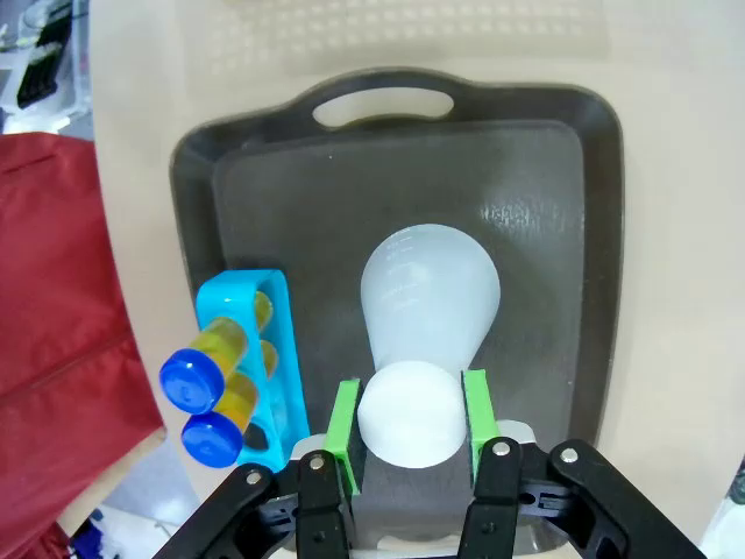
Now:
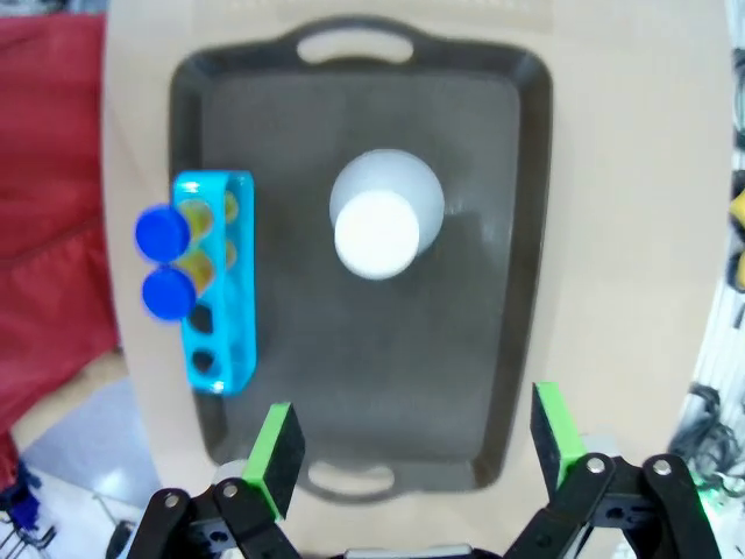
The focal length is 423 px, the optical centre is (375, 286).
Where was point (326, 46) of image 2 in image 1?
[348, 108]
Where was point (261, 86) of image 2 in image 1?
[277, 162]
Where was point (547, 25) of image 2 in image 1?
[604, 49]
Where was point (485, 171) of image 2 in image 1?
[549, 237]
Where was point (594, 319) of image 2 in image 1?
[665, 373]
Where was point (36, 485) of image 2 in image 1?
[97, 517]
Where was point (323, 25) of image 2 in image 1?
[339, 87]
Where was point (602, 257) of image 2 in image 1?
[674, 311]
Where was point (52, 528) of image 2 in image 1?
[117, 556]
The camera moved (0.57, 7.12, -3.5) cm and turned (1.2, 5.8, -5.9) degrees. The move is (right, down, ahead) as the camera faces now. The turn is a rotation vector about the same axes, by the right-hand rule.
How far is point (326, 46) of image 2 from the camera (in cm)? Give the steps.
In image 1: (348, 108)
Lens distortion: too large to triangulate
Estimated depth ≈ 28.2 cm
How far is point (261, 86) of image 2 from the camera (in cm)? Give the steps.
In image 1: (277, 162)
Lens distortion: too large to triangulate
Estimated depth ≈ 29.6 cm
